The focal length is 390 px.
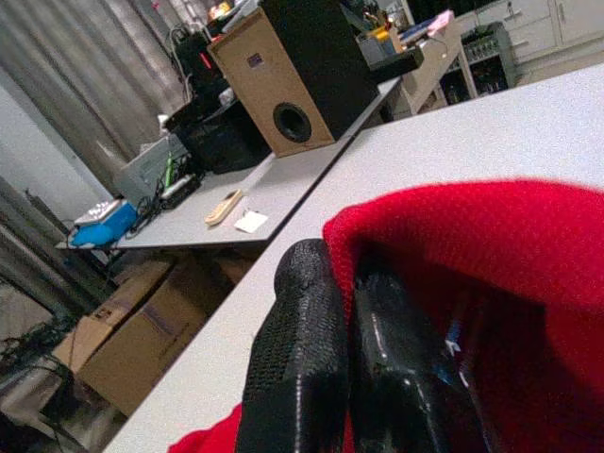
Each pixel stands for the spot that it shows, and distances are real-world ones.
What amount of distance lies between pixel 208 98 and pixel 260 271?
75.7 cm

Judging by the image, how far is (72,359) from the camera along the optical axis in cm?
117.2

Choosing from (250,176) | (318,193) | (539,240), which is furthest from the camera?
(250,176)

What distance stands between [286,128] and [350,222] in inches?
38.31

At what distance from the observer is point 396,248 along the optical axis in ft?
0.245

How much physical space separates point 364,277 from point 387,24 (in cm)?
136.9

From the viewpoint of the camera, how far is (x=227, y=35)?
2.941ft

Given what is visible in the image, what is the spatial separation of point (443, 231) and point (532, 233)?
0.014 m

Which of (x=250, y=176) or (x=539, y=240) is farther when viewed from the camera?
(x=250, y=176)

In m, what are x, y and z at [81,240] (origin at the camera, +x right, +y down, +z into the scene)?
(-0.817, 0.035, 1.356)

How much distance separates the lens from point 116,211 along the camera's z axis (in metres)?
1.331

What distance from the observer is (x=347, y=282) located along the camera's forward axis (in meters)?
0.072

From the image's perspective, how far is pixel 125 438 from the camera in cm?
48.5

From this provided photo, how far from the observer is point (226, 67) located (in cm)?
97.3

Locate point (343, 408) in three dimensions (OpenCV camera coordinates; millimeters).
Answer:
(6, 27, 58)

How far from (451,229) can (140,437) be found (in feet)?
1.763

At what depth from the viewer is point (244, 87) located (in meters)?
0.984

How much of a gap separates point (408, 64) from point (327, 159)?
17.87 inches

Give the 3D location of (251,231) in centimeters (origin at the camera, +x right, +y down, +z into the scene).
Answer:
(-11.4, 0.3, 78.8)

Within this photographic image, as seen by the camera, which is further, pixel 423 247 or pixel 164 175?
pixel 164 175

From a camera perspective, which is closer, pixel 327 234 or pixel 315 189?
pixel 327 234

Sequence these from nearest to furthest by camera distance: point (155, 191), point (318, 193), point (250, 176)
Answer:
point (318, 193)
point (250, 176)
point (155, 191)

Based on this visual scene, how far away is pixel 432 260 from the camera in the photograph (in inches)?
2.82
